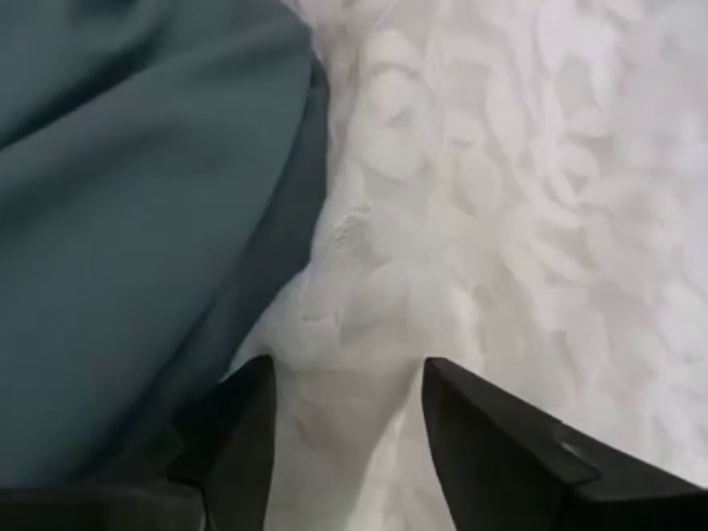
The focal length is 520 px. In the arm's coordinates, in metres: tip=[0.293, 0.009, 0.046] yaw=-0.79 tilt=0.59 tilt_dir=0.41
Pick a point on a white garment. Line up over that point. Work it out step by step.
White garment: at (622, 97)
Spot straight below the gripper: (313, 387)
Gap right in the picture ≈ 0.105 m
Gap up in the picture ≈ 0.095 m
Picture right, in the arm's axes = (cos(yaw), sin(yaw)) = (cos(-0.79), sin(-0.79)) = (0.704, -0.710)
Picture up, in the arm's axes = (-sin(yaw), cos(yaw)) = (0.710, 0.704)
Move = gap right * picture right + gap up * picture up = 0.105 * (0.704, -0.710) + 0.095 * (0.710, 0.704) = (0.141, -0.008) m
Goal = tip + move = (0.293, 0.009) + (0.141, -0.008) = (0.434, 0.001) m
Length of the move = sqrt(0.141^2 + (-0.008)^2) = 0.141 m
Lined up already (within 0.02 m)? 0.141 >= 0.02, so no
